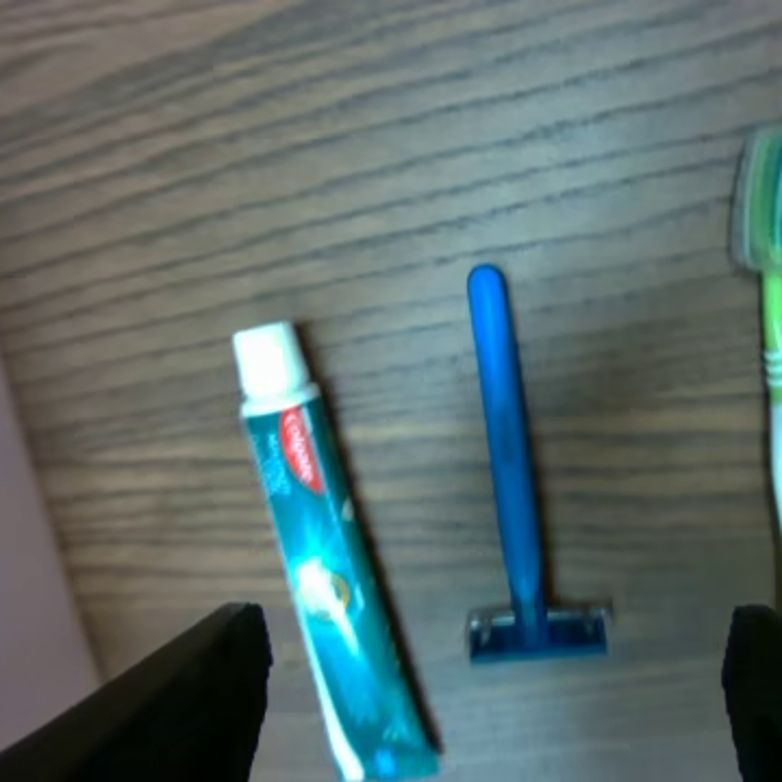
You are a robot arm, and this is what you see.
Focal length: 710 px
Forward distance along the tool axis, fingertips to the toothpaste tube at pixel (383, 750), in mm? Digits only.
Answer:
77
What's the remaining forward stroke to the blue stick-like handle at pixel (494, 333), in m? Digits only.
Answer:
0.106
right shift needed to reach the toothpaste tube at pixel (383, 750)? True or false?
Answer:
false
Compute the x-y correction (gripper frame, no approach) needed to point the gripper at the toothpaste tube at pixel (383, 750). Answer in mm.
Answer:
left by 31, then down by 118
